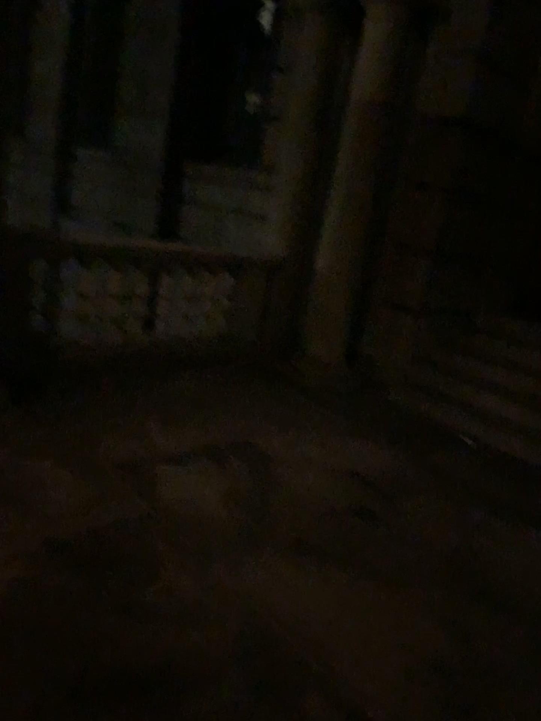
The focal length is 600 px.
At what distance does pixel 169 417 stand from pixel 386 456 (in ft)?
4.77

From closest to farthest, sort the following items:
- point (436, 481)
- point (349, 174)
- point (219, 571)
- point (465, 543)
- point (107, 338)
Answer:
point (219, 571), point (465, 543), point (436, 481), point (107, 338), point (349, 174)

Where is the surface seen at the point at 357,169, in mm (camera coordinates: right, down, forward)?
(708, -1472, 4781)

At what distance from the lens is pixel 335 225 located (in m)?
4.88

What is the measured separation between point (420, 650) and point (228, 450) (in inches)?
67.2

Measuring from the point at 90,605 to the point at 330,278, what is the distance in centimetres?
344

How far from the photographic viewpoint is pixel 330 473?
11.6ft

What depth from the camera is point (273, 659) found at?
2012 mm

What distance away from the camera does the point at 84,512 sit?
2688 mm

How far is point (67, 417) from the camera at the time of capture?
144 inches

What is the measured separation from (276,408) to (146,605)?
2.42m

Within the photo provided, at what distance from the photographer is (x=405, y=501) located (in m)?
3.33

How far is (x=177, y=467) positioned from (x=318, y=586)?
1.13m

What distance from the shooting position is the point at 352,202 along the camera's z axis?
189 inches

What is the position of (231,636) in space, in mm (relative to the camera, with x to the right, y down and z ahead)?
(-134, 990, 2080)

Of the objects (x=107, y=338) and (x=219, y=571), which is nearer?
(x=219, y=571)

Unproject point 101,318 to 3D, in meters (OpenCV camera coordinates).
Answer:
(-1.25, -0.26, 4.45)

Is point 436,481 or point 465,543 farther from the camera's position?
point 436,481

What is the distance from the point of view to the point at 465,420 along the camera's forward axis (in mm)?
4629

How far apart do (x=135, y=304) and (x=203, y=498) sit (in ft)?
6.90

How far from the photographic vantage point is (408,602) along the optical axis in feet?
8.02

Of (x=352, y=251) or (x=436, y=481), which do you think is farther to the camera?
(x=352, y=251)

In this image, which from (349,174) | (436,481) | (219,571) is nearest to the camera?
(219,571)
